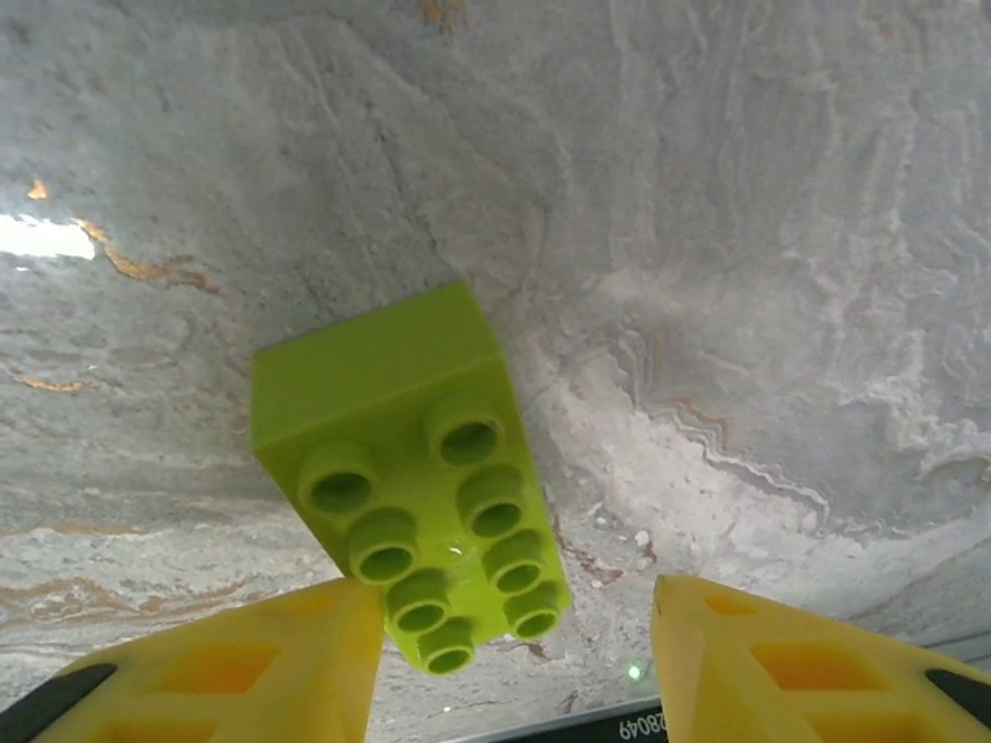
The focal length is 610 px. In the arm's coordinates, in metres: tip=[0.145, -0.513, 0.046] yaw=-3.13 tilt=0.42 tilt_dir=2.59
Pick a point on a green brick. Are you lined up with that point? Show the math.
Green brick: at (411, 496)
Going straight down, the gripper lands at: (505, 585)
Gap right in the image ≈ -0.012 m
Gap up in the image ≈ 0.022 m
Image right, in the arm's axes = (cos(yaw), sin(yaw)) = (cos(-3.13), sin(-3.13)) = (-1.000, -0.012)
Image up, in the arm's axes = (-sin(yaw), cos(yaw)) = (0.012, -1.000)
Move = gap right × image right + gap up × image up = -0.012 × (-1.000, -0.012) + 0.022 × (0.012, -1.000) = (0.012, -0.022) m
New position = tip + move = (0.145, -0.513) + (0.012, -0.022) = (0.157, -0.535) m
Distance to move = √(0.012² + (-0.022)²) = 0.025 m
Lined up (within 0.02 m)? 0.025 ≥ 0.02, so no
